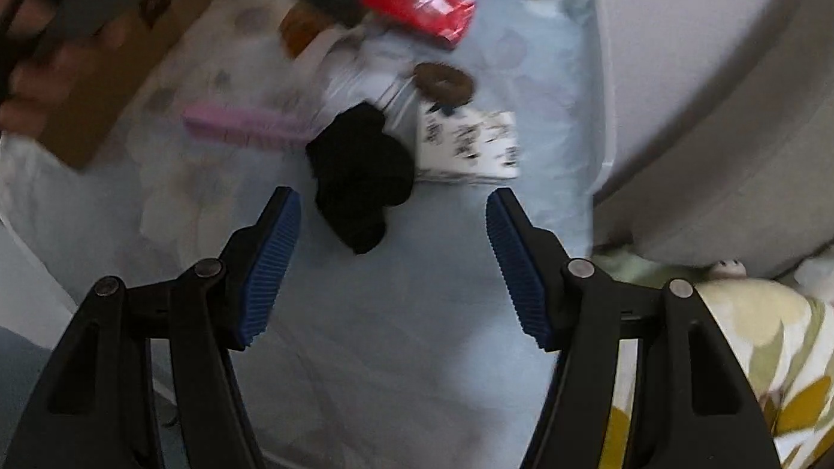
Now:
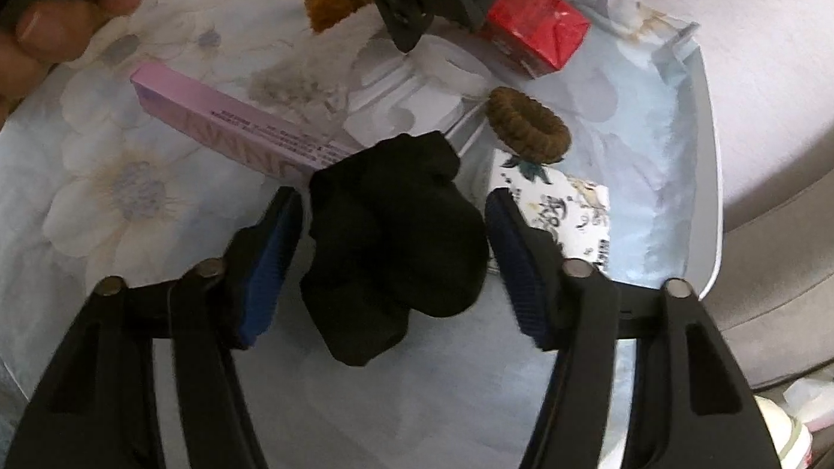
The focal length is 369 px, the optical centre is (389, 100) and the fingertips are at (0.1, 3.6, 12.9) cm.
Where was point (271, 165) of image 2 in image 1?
[285, 145]
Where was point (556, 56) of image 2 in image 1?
[454, 30]
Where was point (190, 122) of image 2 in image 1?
[228, 135]
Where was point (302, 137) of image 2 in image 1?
[299, 124]
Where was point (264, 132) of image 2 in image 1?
[276, 127]
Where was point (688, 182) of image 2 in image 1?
[594, 97]
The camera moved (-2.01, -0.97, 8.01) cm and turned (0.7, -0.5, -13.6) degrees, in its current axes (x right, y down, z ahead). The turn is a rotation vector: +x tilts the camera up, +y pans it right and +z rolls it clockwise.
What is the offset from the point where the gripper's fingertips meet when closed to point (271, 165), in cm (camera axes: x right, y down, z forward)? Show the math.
Same point in image 1: (285, 145)
Lens distortion: small
Without the rotation = (285, 145) rotated by (-0.7, 0.5, 13.6) degrees = (280, 124)
Parallax in y = 124 − 165 = -41 px
Pixels from centre = 124 − 100 = 24 px
Depth = (focal length × move down − pixels from centre × move ahead) ÷ parallax = (369 × (-0.97) − 24 × 8.01) ÷ (-41) = (-357.93 − 192.24) ÷ (-41) = -550.17 ÷ (-41) = 13.4 cm
Right of the camera ≈ -4.5 cm
Down from the camera ≈ 2.5 cm
Offset = (right, down, depth) − fingertips = (-4.5, 2.5, 13.4) − (0.1, 3.6, 12.9) = (-4.6, -1.1, 0.5) cm
Would the fingertips close on that exact spot? maybe
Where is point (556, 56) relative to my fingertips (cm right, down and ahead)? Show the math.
Same point in image 1: (454, 30)
Lens distortion: too large to triangulate
Depth ≈ 14.6 cm
Right of the camera ≈ 7.2 cm
Down from the camera ≈ -1.9 cm
Offset = (right, down, depth) − fingertips = (7.2, -1.9, 14.6) − (0.1, 3.6, 12.9) = (7.1, -5.5, 1.7) cm
Would the fingertips close on that exact spot? no
